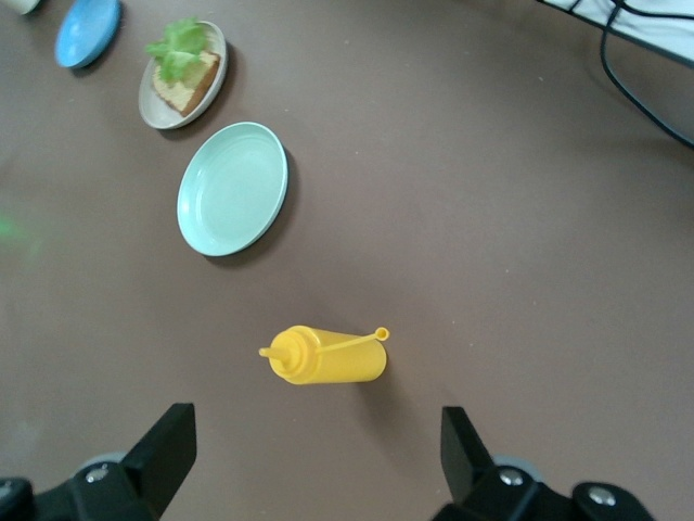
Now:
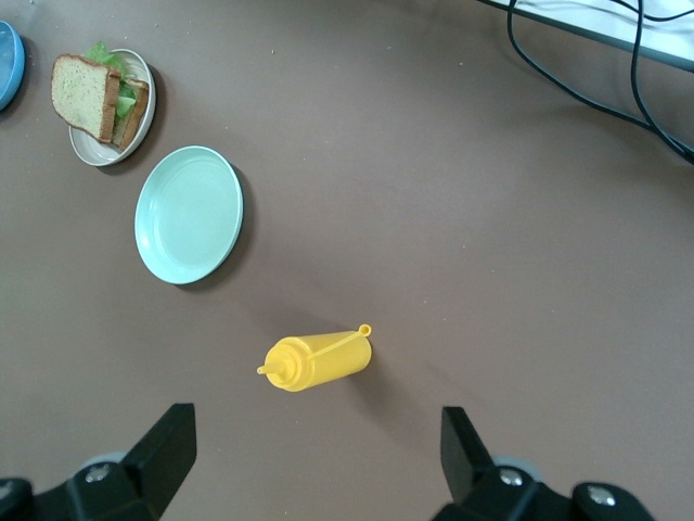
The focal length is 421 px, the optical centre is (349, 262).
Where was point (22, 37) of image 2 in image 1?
[120, 3]
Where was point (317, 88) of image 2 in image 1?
[384, 83]
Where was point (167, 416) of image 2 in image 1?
on the gripper
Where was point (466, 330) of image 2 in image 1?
[493, 361]
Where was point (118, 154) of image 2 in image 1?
[179, 120]
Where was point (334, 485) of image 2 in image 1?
[319, 495]
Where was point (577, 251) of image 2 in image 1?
[636, 298]
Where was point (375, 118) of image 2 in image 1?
[438, 122]
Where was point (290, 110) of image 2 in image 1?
[352, 101]
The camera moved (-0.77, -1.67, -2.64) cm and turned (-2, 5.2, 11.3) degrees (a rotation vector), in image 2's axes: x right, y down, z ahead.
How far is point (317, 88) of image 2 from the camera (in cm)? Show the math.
In image 1: (384, 83)
Lens distortion: small
Without the rotation = (384, 83) rotated by (2, -5.2, -11.3) degrees = (308, 66)
Parallax in y = 66 − 88 = -22 px
Pixels from centre = 66 − 262 = -196 px
Depth = (focal length × move down − pixels from centre × move ahead) ÷ parallax = (421 × (-1.67) − (-196) × (-2.64)) ÷ (-22) = (-703.07 − 517.44) ÷ (-22) = -1220.51 ÷ (-22) = 55.5 cm
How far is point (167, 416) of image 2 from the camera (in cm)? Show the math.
In image 1: it moves with the camera, so can't triangulate
Depth by eye ≈ 13.6 cm
